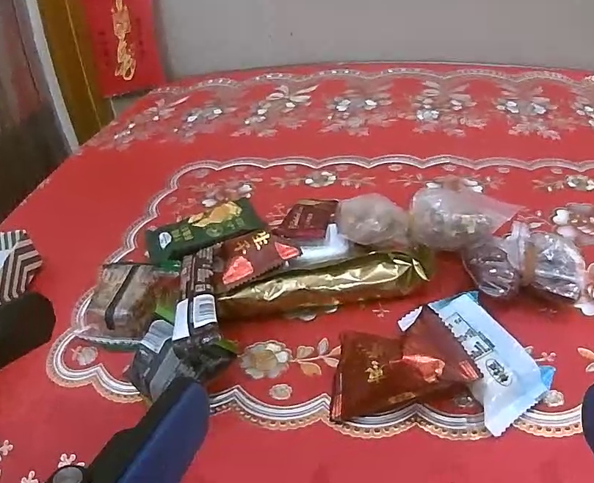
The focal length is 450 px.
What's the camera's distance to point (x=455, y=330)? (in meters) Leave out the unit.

0.228

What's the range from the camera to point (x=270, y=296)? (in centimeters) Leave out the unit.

27.4

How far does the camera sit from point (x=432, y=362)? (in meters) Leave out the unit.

0.204

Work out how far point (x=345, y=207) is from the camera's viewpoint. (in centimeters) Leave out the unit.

30.6

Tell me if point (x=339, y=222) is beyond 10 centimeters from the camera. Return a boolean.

true

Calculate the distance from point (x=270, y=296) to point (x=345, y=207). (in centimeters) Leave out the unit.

8.1

